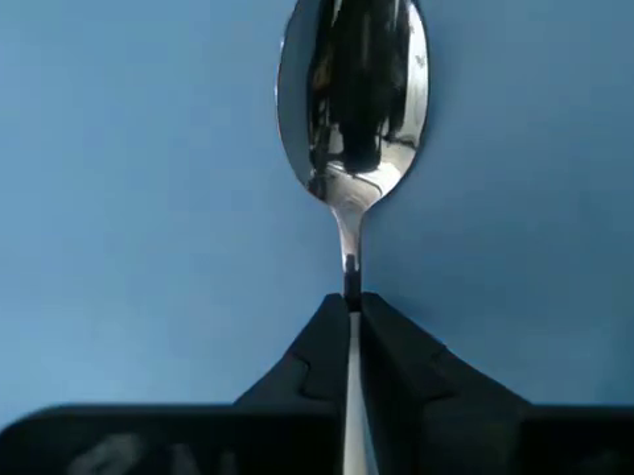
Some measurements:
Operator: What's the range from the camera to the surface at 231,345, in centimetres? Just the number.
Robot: 13.0
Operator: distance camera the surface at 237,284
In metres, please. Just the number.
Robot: 0.127
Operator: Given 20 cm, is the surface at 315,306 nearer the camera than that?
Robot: yes
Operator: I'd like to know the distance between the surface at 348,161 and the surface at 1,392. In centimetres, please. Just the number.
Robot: 18.6
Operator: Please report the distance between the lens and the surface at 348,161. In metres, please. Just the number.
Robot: 0.105
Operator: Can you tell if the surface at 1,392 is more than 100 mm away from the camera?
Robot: yes
